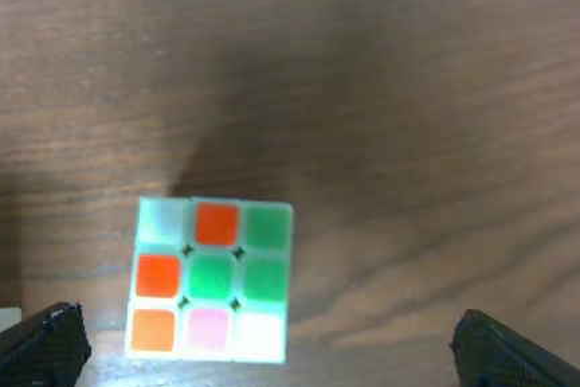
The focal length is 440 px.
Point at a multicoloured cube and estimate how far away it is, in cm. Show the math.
Pixel: (212, 243)
Edges: (204, 359), (215, 198)
Span in the image = √((215 − 204)² + (359 − 198)²) = 161 px
Actual span ≈ 5.6 cm
Distance from the camera = focal length × actual span / span in the image = 440 × 5.6 / 161 = 15.3 cm
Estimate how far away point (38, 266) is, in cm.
20.4
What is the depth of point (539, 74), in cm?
23.4
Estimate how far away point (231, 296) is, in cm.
15.4
